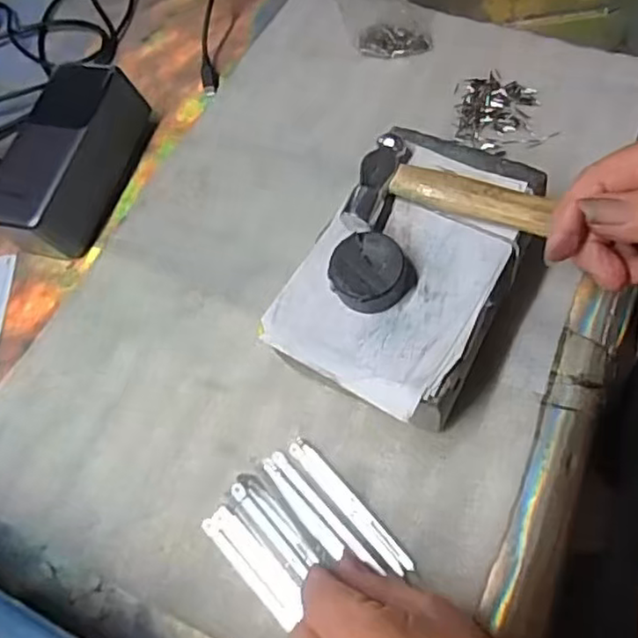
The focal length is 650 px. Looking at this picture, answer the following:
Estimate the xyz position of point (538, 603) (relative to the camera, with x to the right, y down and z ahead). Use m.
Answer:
(0.110, 0.139, 0.335)

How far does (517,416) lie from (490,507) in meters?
0.049

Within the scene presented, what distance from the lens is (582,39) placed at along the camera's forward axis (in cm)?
44.9

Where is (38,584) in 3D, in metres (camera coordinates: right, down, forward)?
(-0.142, 0.134, 0.390)

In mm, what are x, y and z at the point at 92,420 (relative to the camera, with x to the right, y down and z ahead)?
(-130, 56, 421)

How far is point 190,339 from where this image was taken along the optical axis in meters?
0.423

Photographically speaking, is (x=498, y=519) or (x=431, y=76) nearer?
(x=498, y=519)

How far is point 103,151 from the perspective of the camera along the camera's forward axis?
1.529ft

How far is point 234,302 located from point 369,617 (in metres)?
0.213

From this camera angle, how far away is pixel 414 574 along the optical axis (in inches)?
13.75

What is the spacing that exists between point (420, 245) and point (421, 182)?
0.114 ft

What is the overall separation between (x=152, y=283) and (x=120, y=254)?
0.035m

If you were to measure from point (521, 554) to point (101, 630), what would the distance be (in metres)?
0.214

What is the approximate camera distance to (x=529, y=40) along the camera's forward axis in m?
0.454

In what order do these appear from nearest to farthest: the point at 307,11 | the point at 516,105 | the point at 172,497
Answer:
the point at 172,497 → the point at 516,105 → the point at 307,11

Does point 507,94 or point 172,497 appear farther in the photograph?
point 507,94

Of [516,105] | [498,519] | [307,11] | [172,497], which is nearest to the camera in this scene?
[498,519]

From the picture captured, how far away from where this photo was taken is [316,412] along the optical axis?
392 mm

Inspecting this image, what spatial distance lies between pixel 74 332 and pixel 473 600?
11.20 inches

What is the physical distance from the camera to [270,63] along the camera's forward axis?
1.643 ft

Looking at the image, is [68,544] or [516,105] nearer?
[68,544]

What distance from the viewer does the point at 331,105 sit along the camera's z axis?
1.545 ft

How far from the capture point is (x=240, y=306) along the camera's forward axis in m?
0.422
